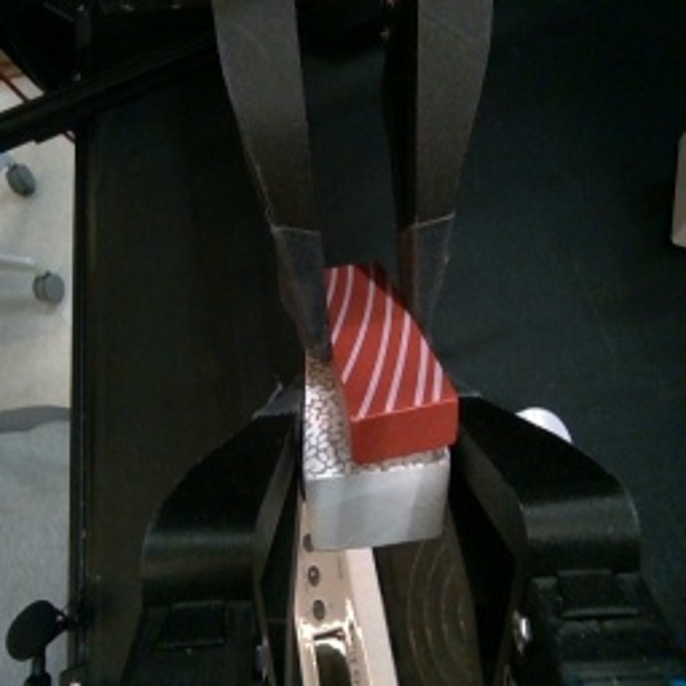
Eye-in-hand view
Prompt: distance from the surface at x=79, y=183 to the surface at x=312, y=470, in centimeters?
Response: 38.5 cm

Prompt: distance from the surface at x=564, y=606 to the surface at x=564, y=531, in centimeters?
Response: 0.9 cm

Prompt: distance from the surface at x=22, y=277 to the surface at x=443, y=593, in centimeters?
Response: 131.2 cm

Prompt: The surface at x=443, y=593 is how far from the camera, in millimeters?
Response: 236 mm

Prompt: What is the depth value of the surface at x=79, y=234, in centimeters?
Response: 35.6 cm

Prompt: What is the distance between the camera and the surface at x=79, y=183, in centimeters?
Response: 37.6 cm

